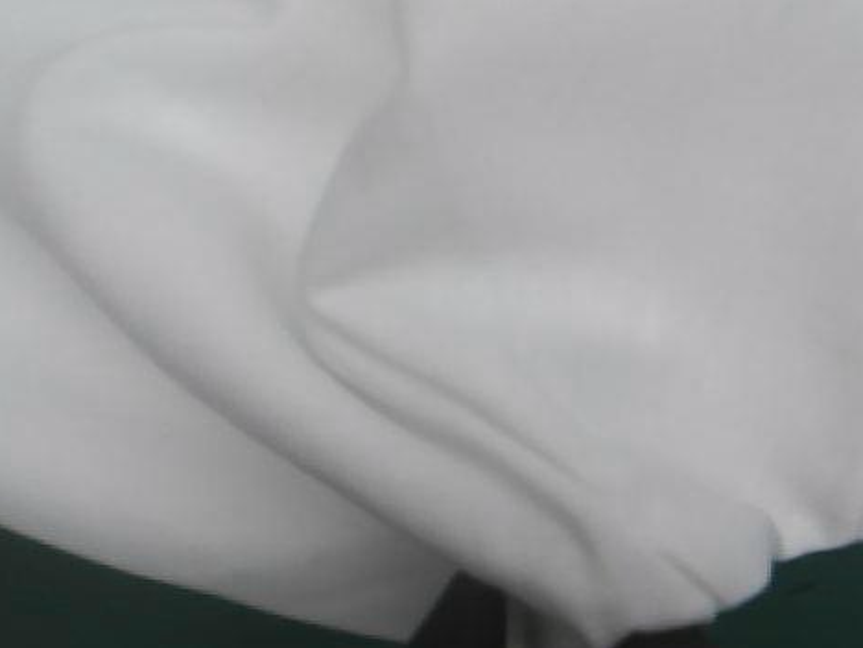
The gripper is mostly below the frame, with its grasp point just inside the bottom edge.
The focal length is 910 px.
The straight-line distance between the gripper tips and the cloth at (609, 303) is 1.8 inches.
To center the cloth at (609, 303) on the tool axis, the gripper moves 0.3 inches to the right and 1.7 inches up.
